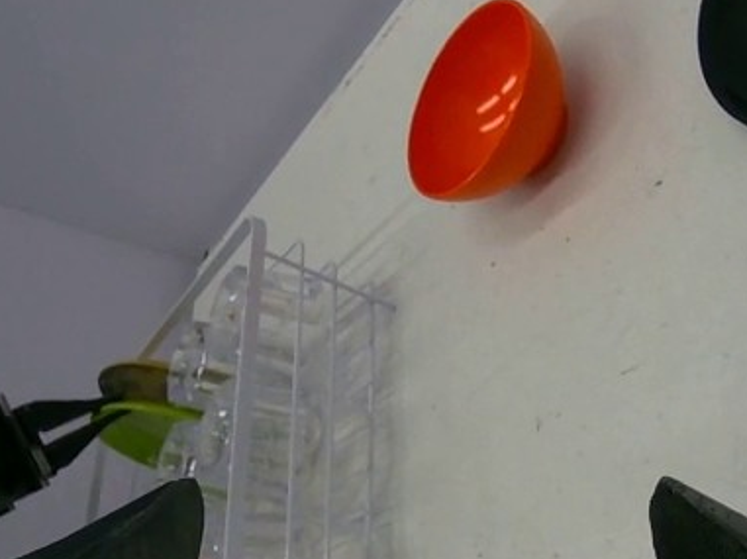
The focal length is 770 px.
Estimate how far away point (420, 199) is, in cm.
55.6
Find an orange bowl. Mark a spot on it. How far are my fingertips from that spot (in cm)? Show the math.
Where the fingertips would meet: pixel (422, 458), depth ~ 14.9 cm
Orange bowl: pixel (489, 112), depth ~ 45.2 cm
Ahead = object depth - fingertip depth = 45.2 - 14.9 = 30.3 cm
Right of the fingertips ~ 3.6 cm
Down from the fingertips ~ -16.6 cm
Distance = sqrt(ahead**2 + right**2 + down**2) = sqrt(30.3**2 + 3.6**2 + (-16.6)**2) = 34.7 cm
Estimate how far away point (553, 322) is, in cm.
40.5
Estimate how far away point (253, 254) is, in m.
0.48
